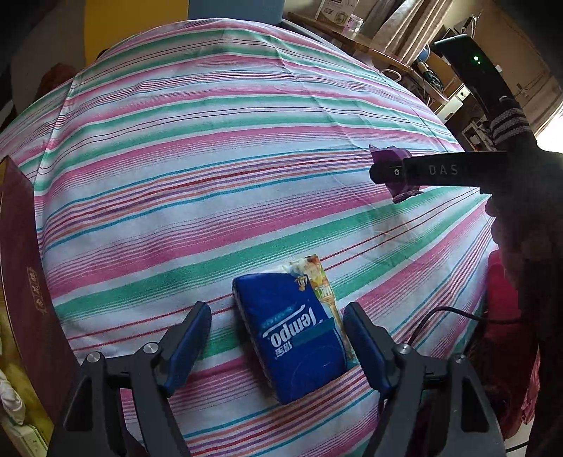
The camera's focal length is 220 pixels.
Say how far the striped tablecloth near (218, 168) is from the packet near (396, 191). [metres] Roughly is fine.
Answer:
0.16m
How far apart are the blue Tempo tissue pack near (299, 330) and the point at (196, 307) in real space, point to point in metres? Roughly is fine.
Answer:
0.06m
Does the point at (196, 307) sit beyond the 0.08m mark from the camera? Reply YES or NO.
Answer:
YES
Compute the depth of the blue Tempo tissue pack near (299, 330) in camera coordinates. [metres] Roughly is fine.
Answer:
0.11m
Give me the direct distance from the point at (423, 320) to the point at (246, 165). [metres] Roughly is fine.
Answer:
0.21m
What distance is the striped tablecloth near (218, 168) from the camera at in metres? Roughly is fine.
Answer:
0.16m
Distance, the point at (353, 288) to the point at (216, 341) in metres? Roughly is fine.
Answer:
0.10m
